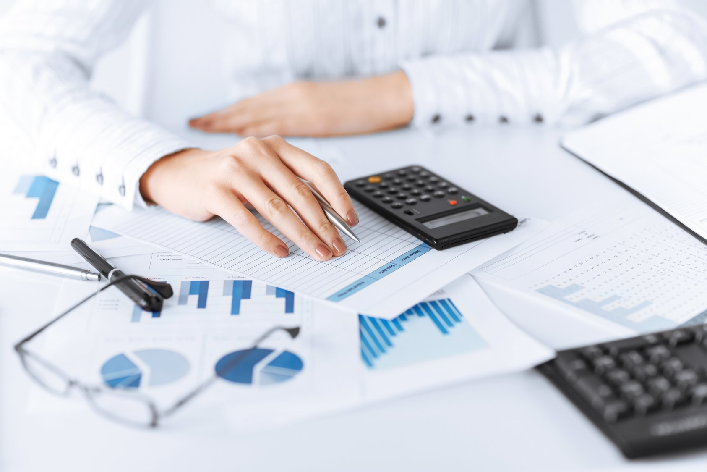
Query: What distance separates the silver pen seen at <333, 214> from the camera?
Result: 55.7 centimetres
Query: What depth does the camera see the spreadsheet printout seen at <334, 281> at?
Result: 51.2 centimetres
Query: From where this photo was taken, how far away is the eyeglasses seen at <121, 398>?
Result: 42.9 centimetres
Query: quick check: the spot at <50, 117> or the black calculator seen at <430, 206> closer to cam?
Result: the black calculator seen at <430, 206>
Query: Compare the depth of the spot at <165, 331> and the spot at <614, 74>; which is closer to the camera?
Result: the spot at <165, 331>
Query: Distance from camera to the spot at <220, 405>: does it exceed 84 centimetres? True or false?
Result: false
